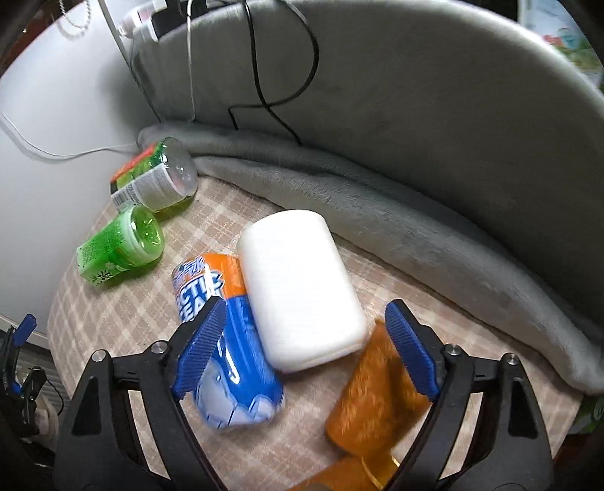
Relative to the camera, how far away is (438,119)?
113 millimetres

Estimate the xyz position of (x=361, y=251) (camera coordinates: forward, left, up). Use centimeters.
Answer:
(20.9, -5.2, -1.2)

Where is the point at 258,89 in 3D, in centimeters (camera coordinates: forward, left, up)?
(15.7, 3.7, 11.9)

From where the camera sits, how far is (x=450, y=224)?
154mm

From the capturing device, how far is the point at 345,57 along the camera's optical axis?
0.11m

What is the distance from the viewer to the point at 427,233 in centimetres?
15.6

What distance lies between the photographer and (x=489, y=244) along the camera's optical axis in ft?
0.46

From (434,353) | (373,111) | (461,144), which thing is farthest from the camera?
(373,111)

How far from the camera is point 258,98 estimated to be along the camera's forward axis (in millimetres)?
189

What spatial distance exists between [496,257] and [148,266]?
353mm

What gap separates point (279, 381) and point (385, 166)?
0.590 ft

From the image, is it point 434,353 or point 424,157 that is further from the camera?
point 424,157

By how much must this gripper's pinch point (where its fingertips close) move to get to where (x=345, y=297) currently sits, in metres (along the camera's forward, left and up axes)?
(0.004, -0.023, 0.002)

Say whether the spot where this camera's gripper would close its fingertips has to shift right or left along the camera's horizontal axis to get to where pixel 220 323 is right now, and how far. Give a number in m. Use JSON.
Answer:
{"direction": "left", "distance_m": 0.043}

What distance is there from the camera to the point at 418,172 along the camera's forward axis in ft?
0.51

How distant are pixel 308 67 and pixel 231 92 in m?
0.11

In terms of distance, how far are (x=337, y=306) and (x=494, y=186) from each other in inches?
5.28

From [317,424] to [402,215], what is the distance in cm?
18.0

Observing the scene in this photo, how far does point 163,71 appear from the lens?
0.728ft

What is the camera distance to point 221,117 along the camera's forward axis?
0.26 m

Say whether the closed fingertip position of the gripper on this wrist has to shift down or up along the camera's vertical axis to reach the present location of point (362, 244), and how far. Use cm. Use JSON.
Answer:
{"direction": "up", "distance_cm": 3.1}

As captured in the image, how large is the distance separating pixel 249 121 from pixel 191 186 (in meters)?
0.11

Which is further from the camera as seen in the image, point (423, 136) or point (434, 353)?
point (423, 136)

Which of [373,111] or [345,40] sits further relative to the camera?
[373,111]

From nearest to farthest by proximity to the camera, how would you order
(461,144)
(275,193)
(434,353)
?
(434,353), (461,144), (275,193)

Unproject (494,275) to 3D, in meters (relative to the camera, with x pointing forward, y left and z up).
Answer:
(0.131, -0.144, -0.028)

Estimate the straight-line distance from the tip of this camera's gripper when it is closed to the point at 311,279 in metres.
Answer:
0.01
